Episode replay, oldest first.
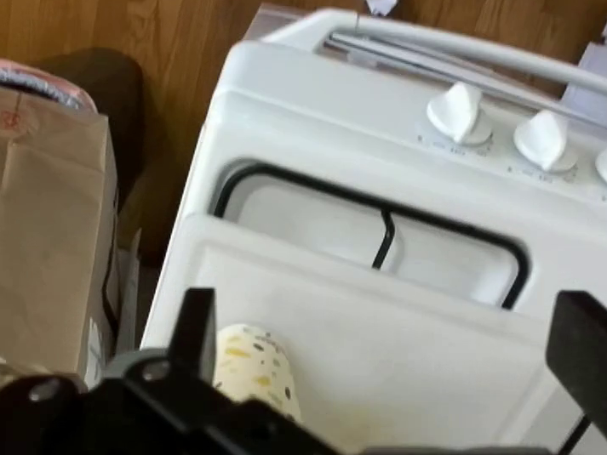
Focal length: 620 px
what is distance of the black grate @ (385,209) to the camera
Approx. 444 mm.
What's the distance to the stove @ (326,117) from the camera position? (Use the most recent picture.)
Approx. 457 mm.
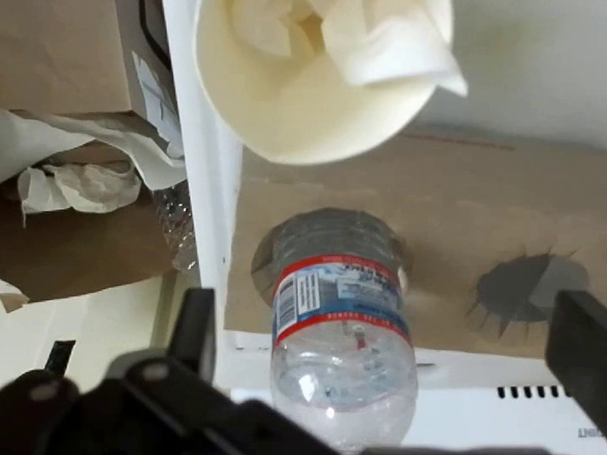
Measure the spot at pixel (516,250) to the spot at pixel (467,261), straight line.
Approx. 23 mm.
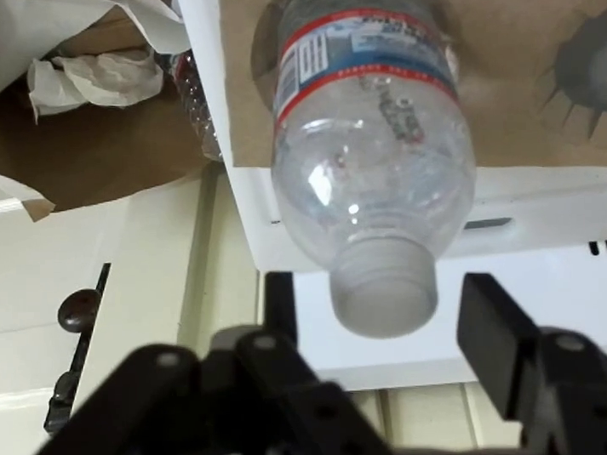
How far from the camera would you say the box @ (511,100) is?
Approx. 263 mm.
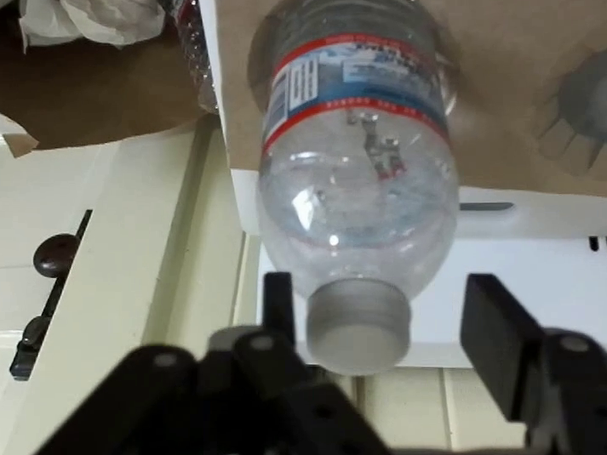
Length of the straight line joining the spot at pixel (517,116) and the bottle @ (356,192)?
Approx. 114 mm.
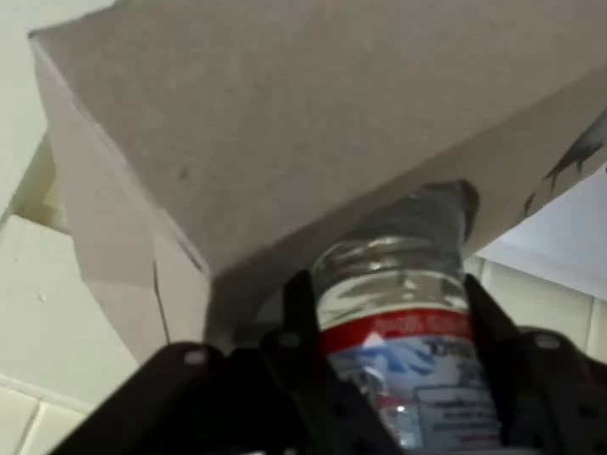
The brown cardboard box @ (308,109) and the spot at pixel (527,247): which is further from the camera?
The spot at pixel (527,247).
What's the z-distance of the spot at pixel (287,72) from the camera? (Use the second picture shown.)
Approx. 255 mm.
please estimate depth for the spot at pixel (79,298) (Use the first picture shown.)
Approx. 609 mm.
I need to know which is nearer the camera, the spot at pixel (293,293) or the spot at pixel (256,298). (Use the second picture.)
The spot at pixel (293,293).
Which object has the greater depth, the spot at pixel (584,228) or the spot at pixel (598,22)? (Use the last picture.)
The spot at pixel (584,228).
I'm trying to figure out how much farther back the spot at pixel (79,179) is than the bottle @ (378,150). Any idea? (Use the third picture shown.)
Approx. 428 mm.
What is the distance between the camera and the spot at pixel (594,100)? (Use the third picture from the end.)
Approx. 262 mm.
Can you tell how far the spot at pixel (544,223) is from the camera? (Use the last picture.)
Approx. 404 mm.
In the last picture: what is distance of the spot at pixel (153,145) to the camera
Approx. 133 mm.
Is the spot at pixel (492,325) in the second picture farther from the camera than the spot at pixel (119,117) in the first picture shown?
No.
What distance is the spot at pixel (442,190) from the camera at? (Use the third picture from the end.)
Approx. 174 mm.
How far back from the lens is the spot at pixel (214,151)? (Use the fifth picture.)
Approx. 135 mm.
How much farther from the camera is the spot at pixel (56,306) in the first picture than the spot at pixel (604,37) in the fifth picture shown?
409 mm.
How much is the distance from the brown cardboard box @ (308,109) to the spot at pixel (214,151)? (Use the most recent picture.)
Approx. 25 mm.
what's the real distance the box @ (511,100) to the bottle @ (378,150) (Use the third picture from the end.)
Approx. 116 mm.
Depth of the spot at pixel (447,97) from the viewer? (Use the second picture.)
Approx. 358 mm.
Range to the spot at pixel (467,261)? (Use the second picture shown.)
Approx. 317 mm.
